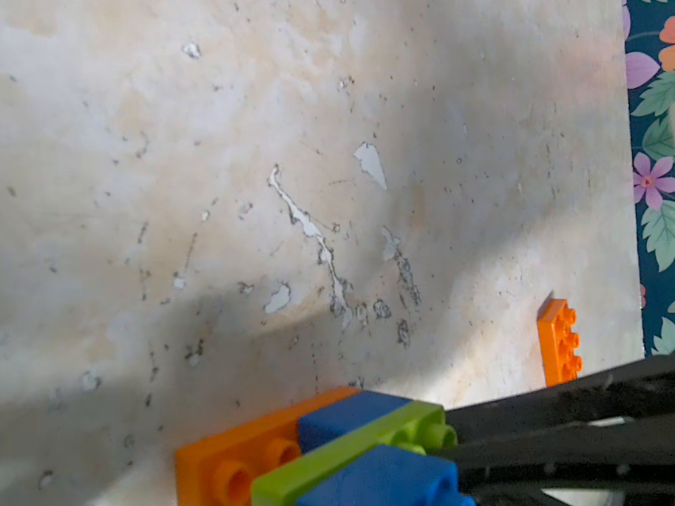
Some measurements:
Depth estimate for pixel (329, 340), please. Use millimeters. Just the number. 160
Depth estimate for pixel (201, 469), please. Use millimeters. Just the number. 110
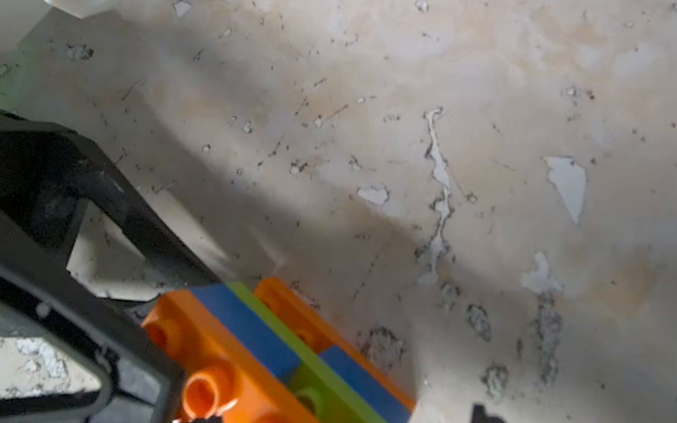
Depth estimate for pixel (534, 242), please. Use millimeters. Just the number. 169
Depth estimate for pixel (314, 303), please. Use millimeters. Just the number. 187
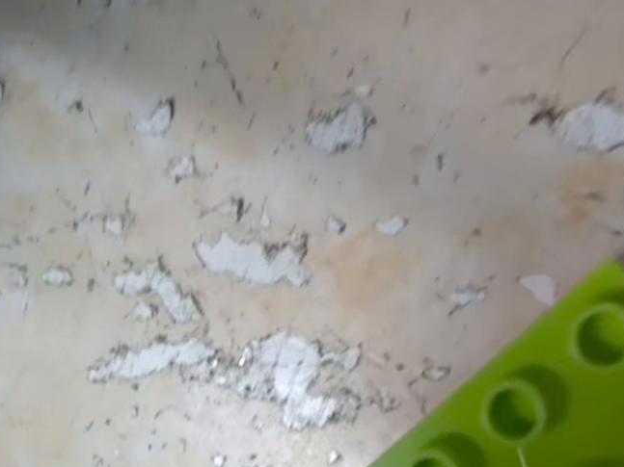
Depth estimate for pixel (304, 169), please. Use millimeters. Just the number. 152
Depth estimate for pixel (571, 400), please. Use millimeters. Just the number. 89
